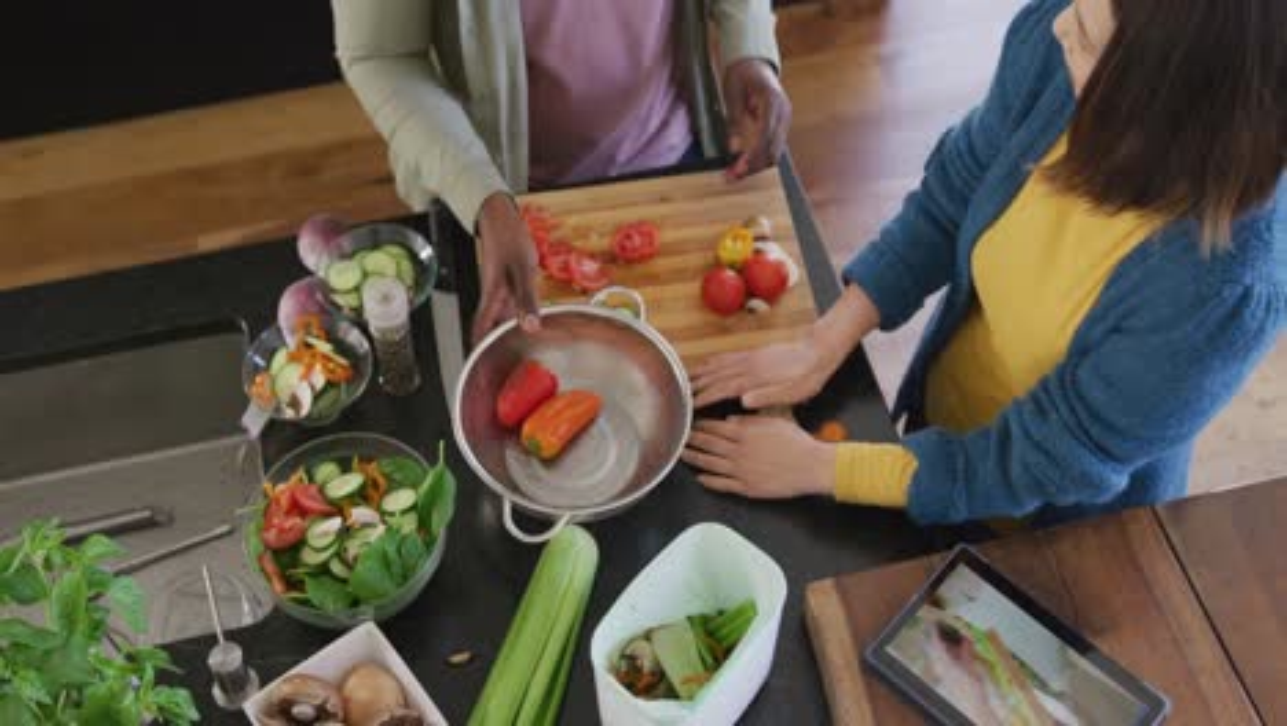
Based on this photo, what's the distance between point x=136, y=441 and the red bell pepper in pot seen at x=559, y=422 in metres? Roughly is fine. 0.6 m
Is the gap between the camera and the chopped vegetable pile seen at x=353, y=529 smaller than 1 m? Return a boolean. false
Tell me if the wooden board seen at x=686, y=254 is beyond 0.9 m from the camera. Return a boolean. true
For this image, determine the depth of the yellow top. Give it in metres. Roughly is fine. 1.9 m
How far from the camera would you say the metal pot seen at x=606, y=444 is in metres? Roughly is fine. 2.0 m
What distance separates the red bell pepper in pot seen at x=559, y=422 from the camera in metres? Roughly is fine. 2.0 m
Checking: how far is point x=680, y=31 from my camera right now in metres? Roughly is fine. 2.3 m
